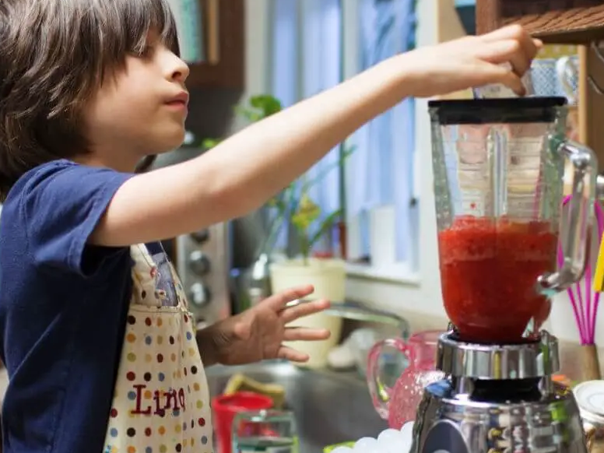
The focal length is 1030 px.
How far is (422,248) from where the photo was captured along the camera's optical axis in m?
2.02

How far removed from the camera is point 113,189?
900mm

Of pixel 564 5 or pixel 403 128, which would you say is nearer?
pixel 564 5

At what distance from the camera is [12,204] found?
102 centimetres

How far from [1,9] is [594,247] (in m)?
0.86

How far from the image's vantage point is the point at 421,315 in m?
2.04

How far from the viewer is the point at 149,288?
3.58 feet

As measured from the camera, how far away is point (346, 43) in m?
2.36

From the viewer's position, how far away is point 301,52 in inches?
99.1

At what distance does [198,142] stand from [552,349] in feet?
6.19

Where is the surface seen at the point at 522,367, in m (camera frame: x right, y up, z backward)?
(0.18, -0.12, -0.86)

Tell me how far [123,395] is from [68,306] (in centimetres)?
10

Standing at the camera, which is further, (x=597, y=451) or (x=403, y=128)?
(x=403, y=128)

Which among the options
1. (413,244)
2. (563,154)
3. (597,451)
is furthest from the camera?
(413,244)

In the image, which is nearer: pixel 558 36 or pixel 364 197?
pixel 558 36

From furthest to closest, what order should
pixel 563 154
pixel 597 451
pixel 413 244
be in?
1. pixel 413 244
2. pixel 597 451
3. pixel 563 154

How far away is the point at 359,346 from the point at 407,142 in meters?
0.45

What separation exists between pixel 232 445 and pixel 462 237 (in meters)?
1.00

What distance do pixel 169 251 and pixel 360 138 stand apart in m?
0.52

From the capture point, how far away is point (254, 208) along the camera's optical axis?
2.96 ft

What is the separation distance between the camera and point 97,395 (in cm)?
103

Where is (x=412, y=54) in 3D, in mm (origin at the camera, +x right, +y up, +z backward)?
(96, 148, -890)

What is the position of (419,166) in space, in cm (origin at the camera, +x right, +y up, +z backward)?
(24, 12, -208)
